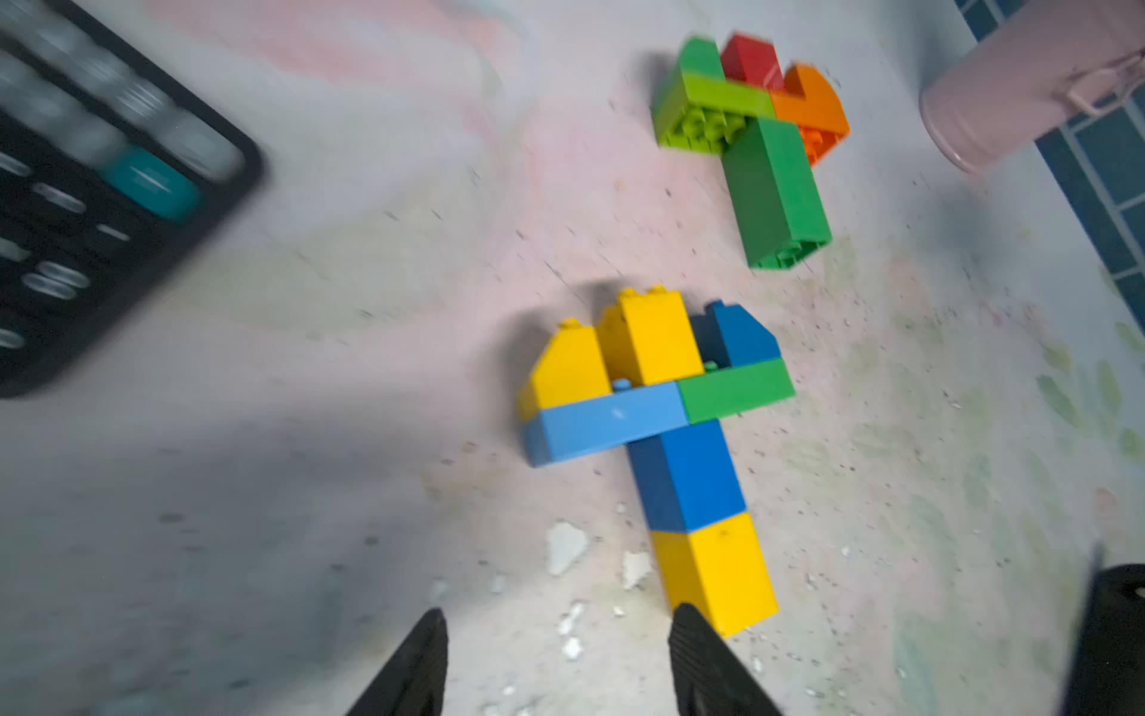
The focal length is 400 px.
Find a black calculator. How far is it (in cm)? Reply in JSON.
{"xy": [129, 167], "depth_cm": 14.1}
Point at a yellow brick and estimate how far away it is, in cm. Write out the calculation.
Position in the image: (713, 570)
Endpoints: (666, 591), (764, 561)
Apparent size = √((764 - 666)² + (591 - 561)²) = 102 px
Actual size ≈ 4.2 cm
Distance = focal length · actual size / apparent size = 400 · 4.2 / 102 = 16.5 cm
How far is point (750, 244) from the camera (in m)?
0.242
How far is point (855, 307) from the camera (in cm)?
26.8
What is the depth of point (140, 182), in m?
0.141
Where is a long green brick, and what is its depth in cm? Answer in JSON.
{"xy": [777, 202], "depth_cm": 22.3}
